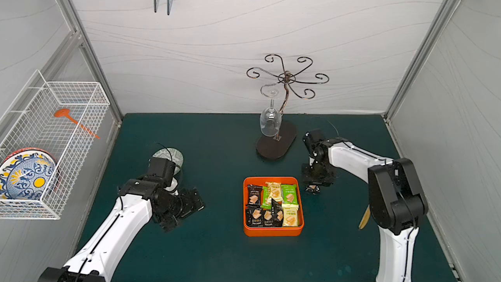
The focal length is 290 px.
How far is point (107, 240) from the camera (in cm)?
48.0
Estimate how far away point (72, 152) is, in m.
0.647
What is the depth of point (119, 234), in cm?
48.6
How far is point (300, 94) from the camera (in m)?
0.825
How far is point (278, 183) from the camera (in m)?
0.993
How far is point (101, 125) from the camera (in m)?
0.777
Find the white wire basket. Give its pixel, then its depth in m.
(43, 143), 0.734 m
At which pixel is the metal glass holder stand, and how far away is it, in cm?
(288, 131), 111.2 cm
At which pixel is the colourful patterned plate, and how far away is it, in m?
(39, 179), 0.635 m
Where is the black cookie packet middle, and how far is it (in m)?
(277, 206), 0.921 m
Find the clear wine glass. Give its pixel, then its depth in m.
(269, 121), 0.947 m
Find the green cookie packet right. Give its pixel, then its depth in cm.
(289, 192), 96.7 cm
